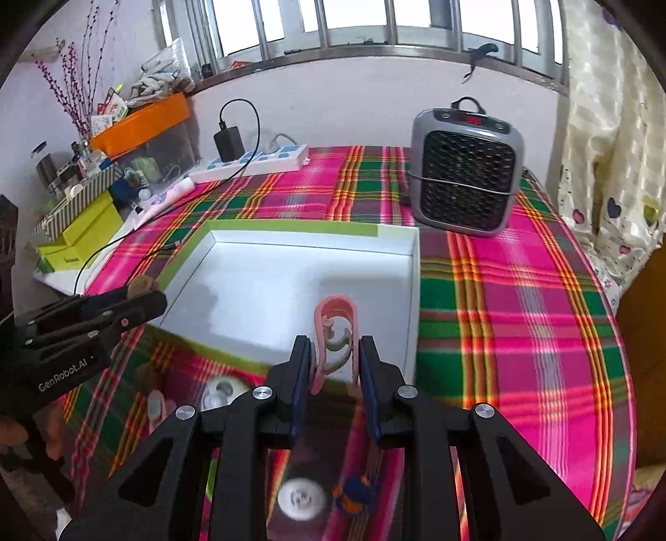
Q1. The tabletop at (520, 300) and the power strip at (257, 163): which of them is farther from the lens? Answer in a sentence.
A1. The power strip, it's more distant.

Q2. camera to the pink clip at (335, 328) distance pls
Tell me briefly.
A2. 123 millimeters, roughly.

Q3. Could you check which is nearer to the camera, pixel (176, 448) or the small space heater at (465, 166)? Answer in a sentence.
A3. Pixel (176, 448) is closer.

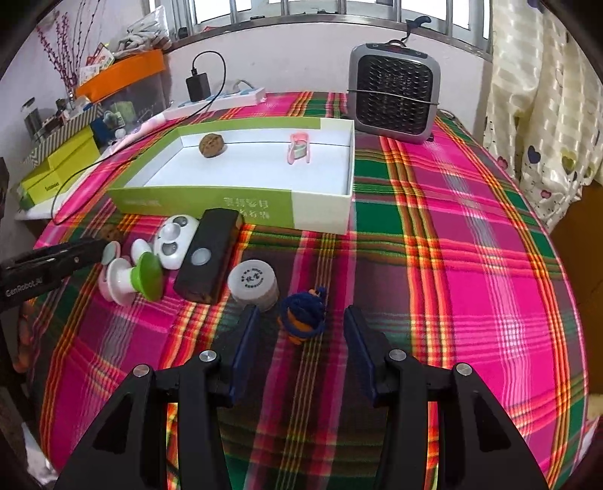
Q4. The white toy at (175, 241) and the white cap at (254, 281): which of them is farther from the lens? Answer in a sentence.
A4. The white toy, it's more distant.

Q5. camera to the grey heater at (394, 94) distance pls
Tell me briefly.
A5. 214 millimeters, roughly.

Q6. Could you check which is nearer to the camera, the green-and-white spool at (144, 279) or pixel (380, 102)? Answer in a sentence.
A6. The green-and-white spool at (144, 279) is closer.

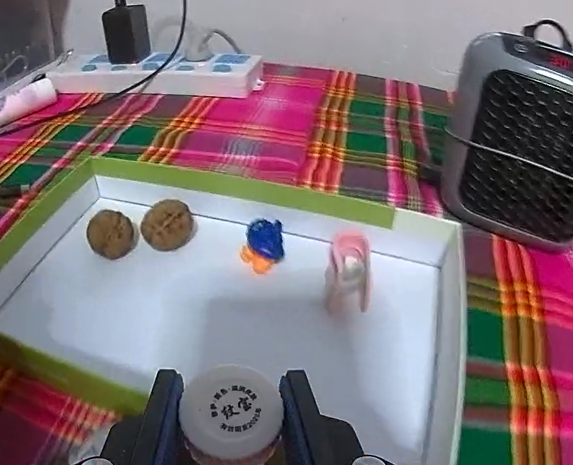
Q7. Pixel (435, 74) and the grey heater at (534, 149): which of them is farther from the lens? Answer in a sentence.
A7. Pixel (435, 74), it's more distant.

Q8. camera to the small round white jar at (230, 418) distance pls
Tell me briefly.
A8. 102 millimeters, roughly.

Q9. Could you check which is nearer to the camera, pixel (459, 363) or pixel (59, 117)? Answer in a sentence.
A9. Pixel (459, 363) is closer.

